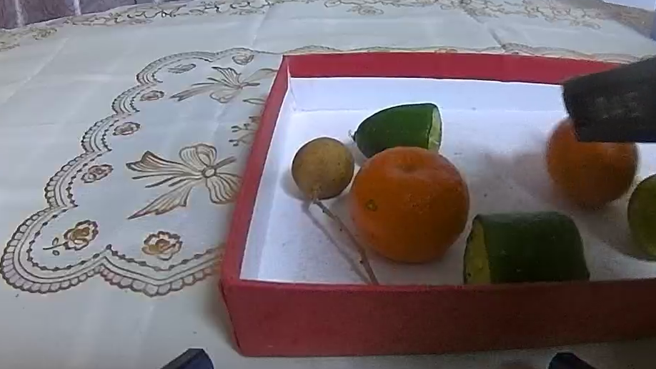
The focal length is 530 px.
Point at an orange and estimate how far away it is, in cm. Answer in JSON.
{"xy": [406, 197], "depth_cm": 18.4}
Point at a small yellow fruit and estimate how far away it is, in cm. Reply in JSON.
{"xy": [324, 164], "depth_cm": 22.1}
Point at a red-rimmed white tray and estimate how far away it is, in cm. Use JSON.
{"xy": [296, 296], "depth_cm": 14.6}
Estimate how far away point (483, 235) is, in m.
0.167
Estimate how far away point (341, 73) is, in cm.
29.6
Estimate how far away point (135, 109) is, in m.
0.317
